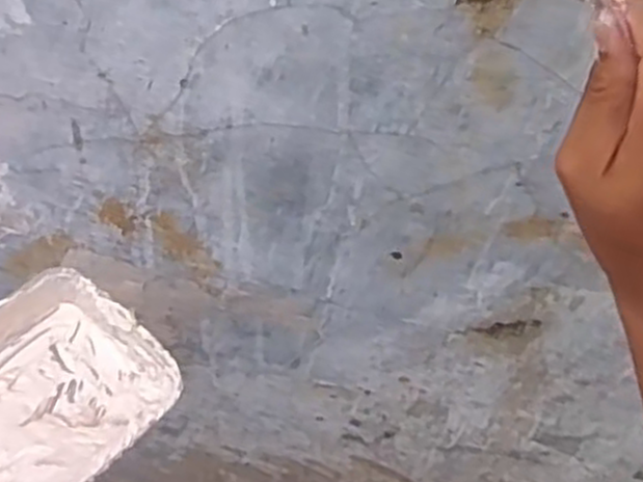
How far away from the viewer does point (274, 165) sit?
54.8cm

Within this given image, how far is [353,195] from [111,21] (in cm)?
21.0

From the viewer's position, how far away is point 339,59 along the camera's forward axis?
18.56 inches

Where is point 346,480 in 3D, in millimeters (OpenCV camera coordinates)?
(26, 285, 1004)

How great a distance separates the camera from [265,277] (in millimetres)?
663

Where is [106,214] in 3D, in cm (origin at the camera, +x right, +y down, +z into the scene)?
(-16.2, -2.0, 59.8)

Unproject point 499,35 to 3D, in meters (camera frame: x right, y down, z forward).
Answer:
(0.096, -0.114, 0.451)

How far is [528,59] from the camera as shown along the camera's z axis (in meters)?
0.465

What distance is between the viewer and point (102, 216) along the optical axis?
1.968 ft

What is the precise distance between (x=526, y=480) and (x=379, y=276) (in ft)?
1.498

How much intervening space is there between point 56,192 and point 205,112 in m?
0.143

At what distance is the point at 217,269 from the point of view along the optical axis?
652 mm

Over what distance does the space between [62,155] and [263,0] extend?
194 millimetres

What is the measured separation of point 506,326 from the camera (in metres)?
0.715

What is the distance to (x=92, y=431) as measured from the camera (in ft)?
1.514

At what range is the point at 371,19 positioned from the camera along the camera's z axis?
1.464ft

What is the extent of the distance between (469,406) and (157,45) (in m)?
0.519

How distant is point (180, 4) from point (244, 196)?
6.74 inches
